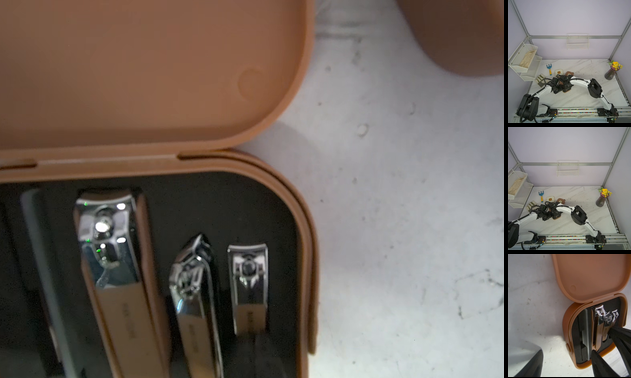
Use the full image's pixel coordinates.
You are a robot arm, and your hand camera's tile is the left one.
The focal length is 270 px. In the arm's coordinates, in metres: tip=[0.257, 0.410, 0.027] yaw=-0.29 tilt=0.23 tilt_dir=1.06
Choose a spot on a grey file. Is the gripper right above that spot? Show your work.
Grey file: at (51, 283)
Spot straight below the gripper: (252, 325)
Offset right in the image ~ -0.060 m
Offset up in the image ~ 0.028 m
Image right, in the arm's axes = (cos(yaw), sin(yaw)) = (cos(-0.29), sin(-0.29)) = (0.958, -0.286)
Image up, in the arm's axes = (-sin(yaw), cos(yaw)) = (0.286, 0.958)
Move = offset right * image right + offset up * image up = -0.060 * (0.958, -0.286) + 0.028 * (0.286, 0.958) = (-0.049, 0.044) m
Goal = tip + move = (0.257, 0.410) + (-0.049, 0.044) = (0.208, 0.454) m
Distance to move = sqrt((-0.049)**2 + 0.044**2) = 0.066 m
Lined up (within 0.02 m)? 0.066 >= 0.02, so no
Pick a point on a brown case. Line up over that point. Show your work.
Brown case: at (121, 167)
Spot straight below the gripper: (252, 325)
Offset right in the image ~ -0.035 m
Offset up in the image ~ 0.062 m
Image right, in the arm's axes = (cos(yaw), sin(yaw)) = (cos(-0.29), sin(-0.29)) = (0.958, -0.286)
Image up, in the arm's axes = (-sin(yaw), cos(yaw)) = (0.286, 0.958)
Move = offset right * image right + offset up * image up = -0.035 * (0.958, -0.286) + 0.062 * (0.286, 0.958) = (-0.016, 0.069) m
Goal = tip + move = (0.257, 0.410) + (-0.016, 0.069) = (0.241, 0.479) m
Distance to move = sqrt((-0.016)**2 + 0.069**2) = 0.071 m
Lined up already (within 0.02 m)? 0.071 >= 0.02, so no
